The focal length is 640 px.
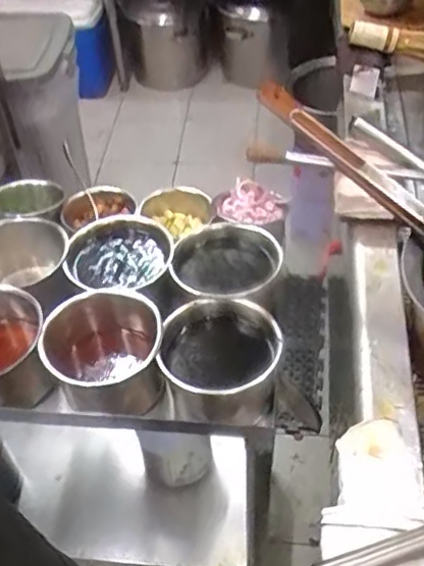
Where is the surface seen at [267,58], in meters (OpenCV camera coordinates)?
(0.219, -0.879, 2.621)

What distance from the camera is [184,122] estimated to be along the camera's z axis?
2758 millimetres

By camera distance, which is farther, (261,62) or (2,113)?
(261,62)

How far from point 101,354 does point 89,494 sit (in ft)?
1.982

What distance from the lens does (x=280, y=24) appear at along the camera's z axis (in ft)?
7.912

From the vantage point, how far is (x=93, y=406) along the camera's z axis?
0.834 meters

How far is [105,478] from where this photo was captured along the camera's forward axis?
1377 mm

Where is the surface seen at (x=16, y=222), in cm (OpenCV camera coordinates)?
(-29.4, -9.0, 97.8)

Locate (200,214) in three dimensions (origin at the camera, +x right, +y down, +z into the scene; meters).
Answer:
(-0.019, -0.109, 1.049)

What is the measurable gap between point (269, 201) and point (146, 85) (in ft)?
6.597

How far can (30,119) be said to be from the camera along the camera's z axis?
5.993ft

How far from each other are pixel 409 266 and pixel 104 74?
7.442 feet

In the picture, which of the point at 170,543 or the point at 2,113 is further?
the point at 2,113

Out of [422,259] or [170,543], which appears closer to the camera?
[422,259]

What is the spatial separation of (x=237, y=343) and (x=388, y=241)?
0.314 metres

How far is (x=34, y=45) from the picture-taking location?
1.716 metres

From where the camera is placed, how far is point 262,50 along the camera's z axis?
2664mm

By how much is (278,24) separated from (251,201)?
166.3 centimetres

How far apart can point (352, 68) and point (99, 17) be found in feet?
5.575

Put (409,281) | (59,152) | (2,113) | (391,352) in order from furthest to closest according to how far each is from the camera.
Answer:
(59,152)
(2,113)
(391,352)
(409,281)

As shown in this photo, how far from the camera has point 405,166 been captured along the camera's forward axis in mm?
1083

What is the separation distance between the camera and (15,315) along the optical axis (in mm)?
889

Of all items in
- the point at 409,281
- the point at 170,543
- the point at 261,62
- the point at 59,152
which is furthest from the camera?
the point at 261,62
